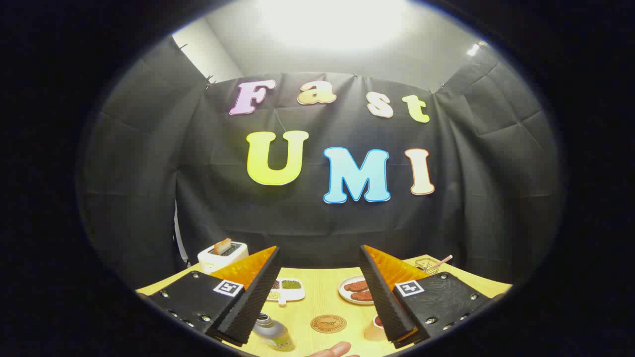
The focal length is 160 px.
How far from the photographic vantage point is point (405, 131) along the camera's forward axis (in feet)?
2.640

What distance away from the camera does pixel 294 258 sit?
26.43 inches

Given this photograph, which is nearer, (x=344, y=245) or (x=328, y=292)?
(x=328, y=292)

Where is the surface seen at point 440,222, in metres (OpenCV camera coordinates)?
(0.679, 0.254, 0.742)

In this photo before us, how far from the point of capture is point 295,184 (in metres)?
0.719

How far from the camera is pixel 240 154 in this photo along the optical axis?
2.364 ft

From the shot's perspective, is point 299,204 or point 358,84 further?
point 358,84

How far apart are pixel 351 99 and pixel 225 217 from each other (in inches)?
39.25

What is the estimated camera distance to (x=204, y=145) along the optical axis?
709 mm

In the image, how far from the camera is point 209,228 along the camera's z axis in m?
0.662

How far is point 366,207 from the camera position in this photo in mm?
724

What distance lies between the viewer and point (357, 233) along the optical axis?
27.72 inches

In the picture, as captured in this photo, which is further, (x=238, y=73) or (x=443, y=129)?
(x=238, y=73)

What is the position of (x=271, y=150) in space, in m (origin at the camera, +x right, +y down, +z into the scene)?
(-0.245, -0.187, 0.734)

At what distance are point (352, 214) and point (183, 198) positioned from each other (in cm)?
92.0

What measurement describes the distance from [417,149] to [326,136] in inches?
20.36

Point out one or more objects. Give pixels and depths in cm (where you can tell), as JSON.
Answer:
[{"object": "round cork coaster", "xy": [328, 324]}, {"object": "small bottle", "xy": [274, 333]}, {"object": "wooden table", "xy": [318, 293], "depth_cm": 40.4}, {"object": "divided white dish", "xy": [286, 289], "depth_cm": 39.7}, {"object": "cup", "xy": [372, 328]}, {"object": "white toaster", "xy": [222, 254], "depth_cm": 41.9}]

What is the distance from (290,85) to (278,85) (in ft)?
0.258
